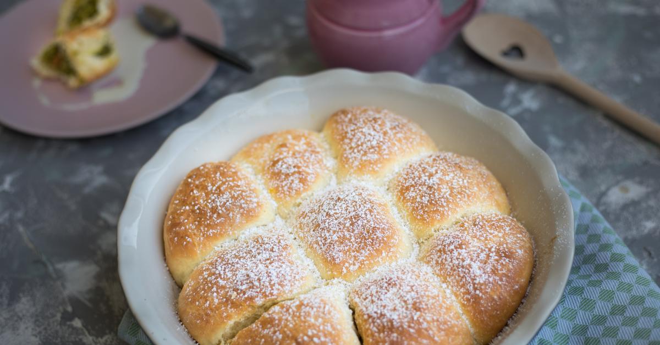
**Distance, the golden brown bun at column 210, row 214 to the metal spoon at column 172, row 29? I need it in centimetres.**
27 centimetres

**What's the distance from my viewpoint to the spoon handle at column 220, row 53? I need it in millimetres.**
675 millimetres

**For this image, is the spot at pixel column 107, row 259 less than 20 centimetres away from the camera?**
no

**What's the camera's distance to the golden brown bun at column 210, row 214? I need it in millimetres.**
503 millimetres

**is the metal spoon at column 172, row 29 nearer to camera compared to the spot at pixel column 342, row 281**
no

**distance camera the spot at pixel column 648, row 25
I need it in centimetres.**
70 centimetres

